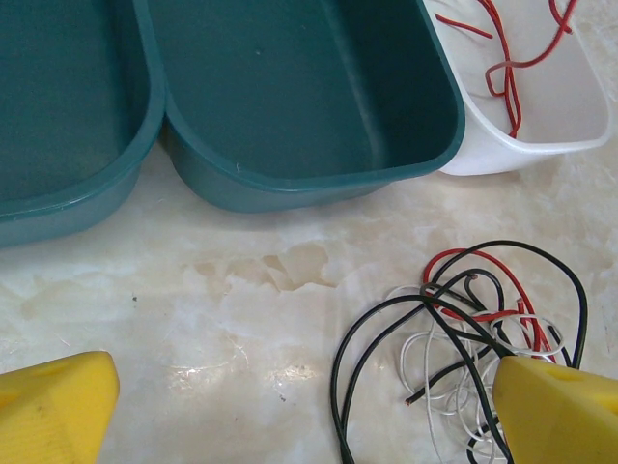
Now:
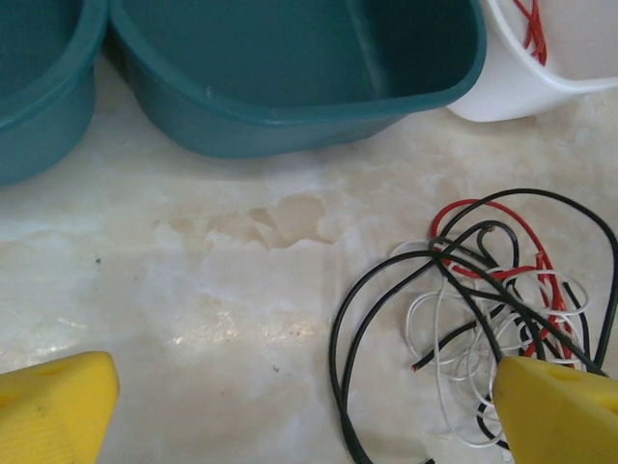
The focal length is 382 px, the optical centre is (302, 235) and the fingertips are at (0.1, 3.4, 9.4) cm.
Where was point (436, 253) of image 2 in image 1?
[427, 298]
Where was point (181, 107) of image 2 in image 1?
[212, 176]
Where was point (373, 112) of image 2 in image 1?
[369, 180]
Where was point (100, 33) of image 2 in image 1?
[159, 127]
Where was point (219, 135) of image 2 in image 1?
[242, 197]
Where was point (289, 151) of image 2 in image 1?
[299, 206]
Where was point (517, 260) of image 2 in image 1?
[502, 304]
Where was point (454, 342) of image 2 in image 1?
[445, 379]
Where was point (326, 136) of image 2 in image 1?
[331, 195]
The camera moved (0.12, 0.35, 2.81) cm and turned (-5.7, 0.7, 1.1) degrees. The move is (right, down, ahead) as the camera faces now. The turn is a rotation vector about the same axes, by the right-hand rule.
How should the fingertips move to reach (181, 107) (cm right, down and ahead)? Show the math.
In image 1: (212, 176)
Lens distortion: small
With the camera's turn undone = (212, 176) rotated by (5.7, -0.7, -1.1) degrees = (204, 138)
Parallax in y = 138 - 107 = 31 px
Pixels from centre = 138 - 235 = -97 px
Depth = (focal length * move down - pixels from centre * move ahead) / parallax = (382 * 0.35 - (-97) * 2.81) / 31 = (133.7 - (-272.57)) / 31 = 406.27 / 31 = 13.1 cm
Right of the camera = (x - centre x) * depth / focal length = (181 - 302) * 13.1 / 382 = -4.1 cm
Down from the camera = (y - centre y) * depth / focal length = (107 - 235) * 13.1 / 382 = -4.4 cm
Offset = (right, down, depth) - fingertips = (-4.1, -4.4, 13.1) - (0.1, 3.4, 9.4) = (-4.2, -7.8, 3.7) cm
Is that point where the fingertips would close? no
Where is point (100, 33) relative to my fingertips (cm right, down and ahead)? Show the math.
In image 1: (159, 127)
Lens distortion: small
With the camera's turn undone = (159, 127) rotated by (5.7, -0.7, -1.1) degrees = (146, 87)
Parallax in y = 87 - 33 = 54 px
Pixels from centre = 87 - 235 = -148 px
Depth = (focal length * move down - pixels from centre * move ahead) / parallax = (382 * 0.35 - (-148) * 2.81) / 54 = (133.7 - (-415.88)) / 54 = 549.58 / 54 = 10.2 cm
Right of the camera: about -5.5 cm
Down from the camera: about -5.5 cm
Offset = (right, down, depth) - fingertips = (-5.5, -5.5, 10.2) - (0.1, 3.4, 9.4) = (-5.6, -8.9, 0.8) cm
Is that point where the fingertips would close? no
